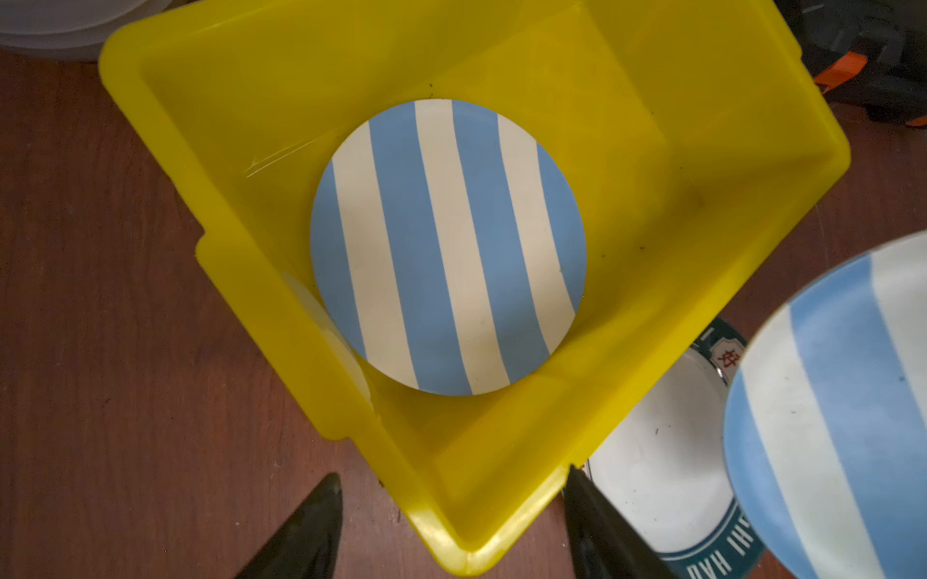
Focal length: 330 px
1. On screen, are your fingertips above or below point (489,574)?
Above.
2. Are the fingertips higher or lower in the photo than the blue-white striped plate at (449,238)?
Lower.
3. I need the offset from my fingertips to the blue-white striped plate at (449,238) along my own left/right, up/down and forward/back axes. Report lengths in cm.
Left: 0.2 cm; up: 2.0 cm; forward: 16.4 cm.
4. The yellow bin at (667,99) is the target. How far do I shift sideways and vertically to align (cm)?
Right: 20.3 cm; up: 10.9 cm.
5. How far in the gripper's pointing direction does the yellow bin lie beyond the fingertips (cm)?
28.6 cm.
